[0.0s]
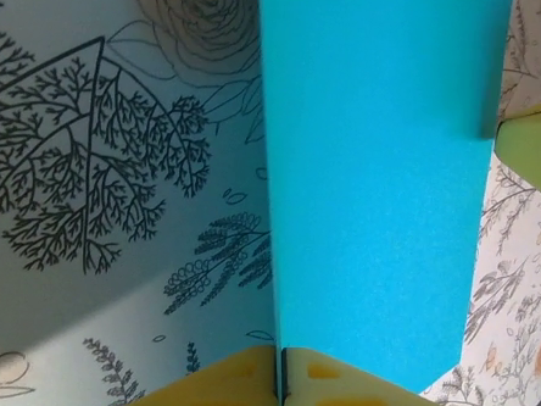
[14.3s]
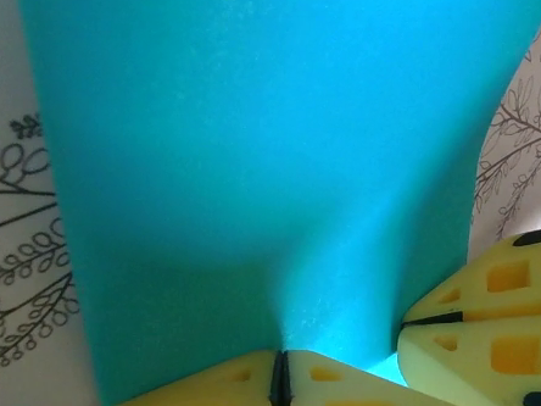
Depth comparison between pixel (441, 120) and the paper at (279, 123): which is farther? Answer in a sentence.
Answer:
I'd go with pixel (441, 120).
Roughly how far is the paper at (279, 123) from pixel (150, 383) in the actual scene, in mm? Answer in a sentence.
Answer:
It comes to 45mm.
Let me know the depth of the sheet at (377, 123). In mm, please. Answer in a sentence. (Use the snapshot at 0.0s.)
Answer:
Its depth is about 144mm.
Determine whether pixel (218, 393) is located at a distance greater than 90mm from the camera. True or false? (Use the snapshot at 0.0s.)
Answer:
False.
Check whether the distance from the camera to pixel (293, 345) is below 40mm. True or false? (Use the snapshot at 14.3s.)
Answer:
False.
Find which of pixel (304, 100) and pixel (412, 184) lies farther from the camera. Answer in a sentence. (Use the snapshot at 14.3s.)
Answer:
Pixel (412, 184) sits farther back.
